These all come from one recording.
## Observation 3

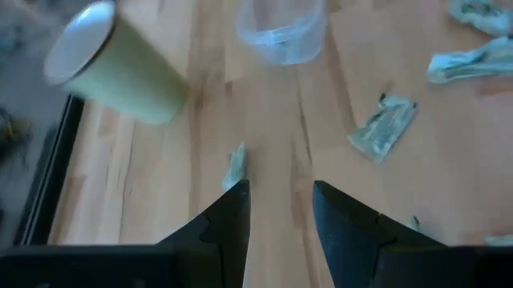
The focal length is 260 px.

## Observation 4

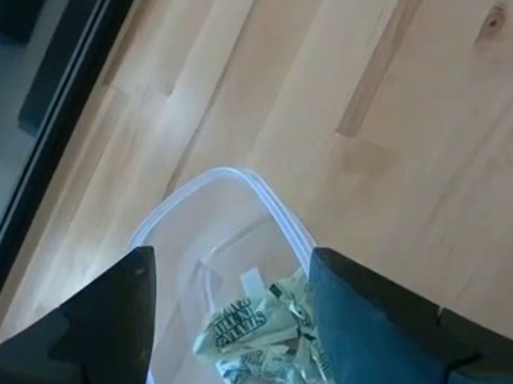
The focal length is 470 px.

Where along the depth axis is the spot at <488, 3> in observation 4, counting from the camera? 217 mm, roughly.
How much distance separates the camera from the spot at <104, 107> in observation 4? That's 359 mm.
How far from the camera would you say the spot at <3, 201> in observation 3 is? The depth is 1893 mm.
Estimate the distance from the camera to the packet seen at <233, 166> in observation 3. Approximately 252 mm.
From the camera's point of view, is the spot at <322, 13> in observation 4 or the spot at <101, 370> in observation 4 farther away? The spot at <322, 13> in observation 4, by depth.
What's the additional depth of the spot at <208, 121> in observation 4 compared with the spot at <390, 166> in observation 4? Just about 69 mm.
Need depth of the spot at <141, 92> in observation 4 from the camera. Its depth is about 336 mm.
